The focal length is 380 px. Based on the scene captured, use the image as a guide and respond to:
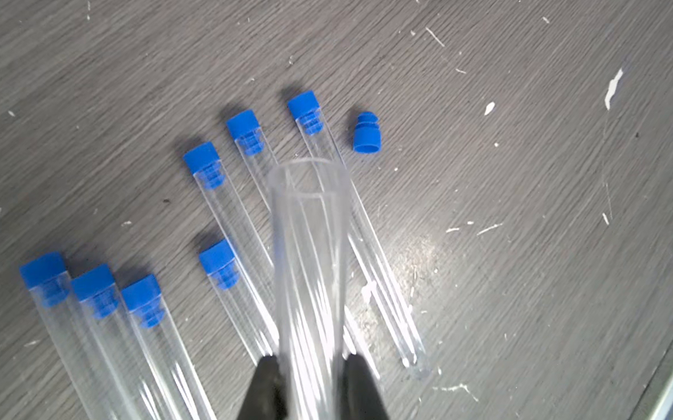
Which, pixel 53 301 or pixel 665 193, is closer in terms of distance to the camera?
pixel 53 301

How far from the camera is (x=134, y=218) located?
181 millimetres

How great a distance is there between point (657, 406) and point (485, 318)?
154 mm

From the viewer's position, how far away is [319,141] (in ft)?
0.705

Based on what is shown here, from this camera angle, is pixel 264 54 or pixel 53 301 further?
pixel 264 54

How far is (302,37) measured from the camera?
0.694 ft

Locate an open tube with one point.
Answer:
(310, 247)

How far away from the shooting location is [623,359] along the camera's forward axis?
0.974ft

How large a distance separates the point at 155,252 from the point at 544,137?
25.7 centimetres

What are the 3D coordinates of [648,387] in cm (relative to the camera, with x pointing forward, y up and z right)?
(30.5, -11.3, 21.5)

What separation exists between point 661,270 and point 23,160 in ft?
1.359

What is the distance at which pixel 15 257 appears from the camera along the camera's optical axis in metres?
0.162

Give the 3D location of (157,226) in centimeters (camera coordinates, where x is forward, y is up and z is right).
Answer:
(18.5, -0.7, -9.0)

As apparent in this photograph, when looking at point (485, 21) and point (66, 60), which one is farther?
point (485, 21)

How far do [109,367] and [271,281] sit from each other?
0.083 metres

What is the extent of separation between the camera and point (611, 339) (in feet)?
0.962

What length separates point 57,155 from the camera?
16.7 cm

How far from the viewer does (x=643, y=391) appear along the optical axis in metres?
0.303
